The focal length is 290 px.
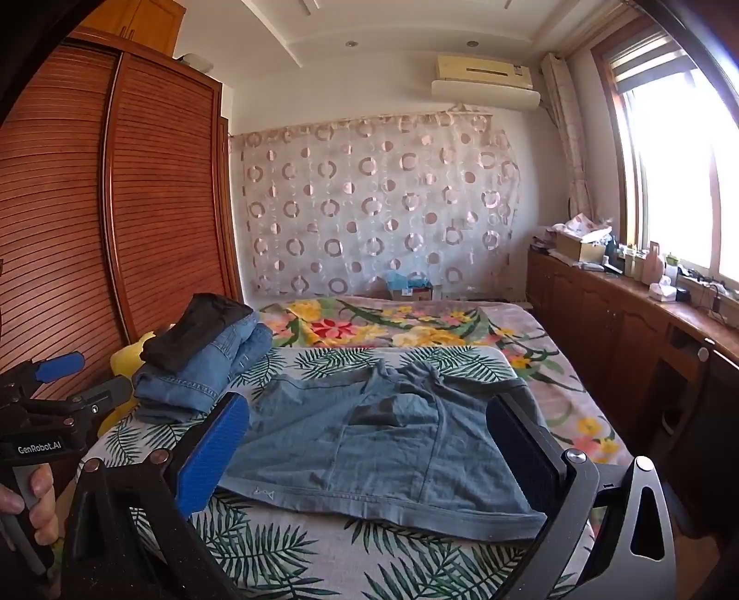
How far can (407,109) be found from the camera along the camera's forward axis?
1.753 metres

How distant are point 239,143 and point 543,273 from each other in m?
2.623

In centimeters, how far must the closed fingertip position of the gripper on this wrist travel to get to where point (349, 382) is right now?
22.5

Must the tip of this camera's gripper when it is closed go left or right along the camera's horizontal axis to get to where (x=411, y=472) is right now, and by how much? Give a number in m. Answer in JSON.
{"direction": "right", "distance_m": 0.035}

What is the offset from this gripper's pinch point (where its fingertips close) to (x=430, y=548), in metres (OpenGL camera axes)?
(0.041, -0.114, -0.012)

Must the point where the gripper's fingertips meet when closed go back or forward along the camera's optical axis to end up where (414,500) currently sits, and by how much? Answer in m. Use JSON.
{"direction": "forward", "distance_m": 0.048}

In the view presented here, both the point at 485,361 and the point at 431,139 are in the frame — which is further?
the point at 431,139

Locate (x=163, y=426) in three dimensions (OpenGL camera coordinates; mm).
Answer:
(-240, -127, -261)

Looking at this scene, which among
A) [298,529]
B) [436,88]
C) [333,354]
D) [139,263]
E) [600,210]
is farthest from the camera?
[436,88]

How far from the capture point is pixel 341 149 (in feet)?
6.311

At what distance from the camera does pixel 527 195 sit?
1789mm

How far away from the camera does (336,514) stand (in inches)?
6.76

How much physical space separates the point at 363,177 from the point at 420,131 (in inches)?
22.52

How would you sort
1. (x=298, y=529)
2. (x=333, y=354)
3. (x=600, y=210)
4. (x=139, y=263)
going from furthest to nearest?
(x=600, y=210)
(x=139, y=263)
(x=333, y=354)
(x=298, y=529)

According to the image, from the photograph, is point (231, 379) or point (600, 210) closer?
point (231, 379)

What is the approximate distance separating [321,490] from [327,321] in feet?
3.767

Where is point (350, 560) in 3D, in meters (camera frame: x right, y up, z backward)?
(-0.010, -0.157, -0.138)

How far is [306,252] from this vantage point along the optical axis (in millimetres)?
2221

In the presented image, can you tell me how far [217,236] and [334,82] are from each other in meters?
1.626

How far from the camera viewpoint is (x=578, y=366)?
4.102 feet

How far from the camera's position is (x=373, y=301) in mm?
1536

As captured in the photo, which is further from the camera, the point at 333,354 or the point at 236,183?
the point at 236,183

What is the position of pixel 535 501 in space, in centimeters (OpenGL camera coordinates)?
(5.2, -5.6, -6.4)

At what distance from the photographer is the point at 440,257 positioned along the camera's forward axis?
2064 mm

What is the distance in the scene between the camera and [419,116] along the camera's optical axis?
1.753m

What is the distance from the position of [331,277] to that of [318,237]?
33.2cm

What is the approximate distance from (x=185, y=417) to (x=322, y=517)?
205mm
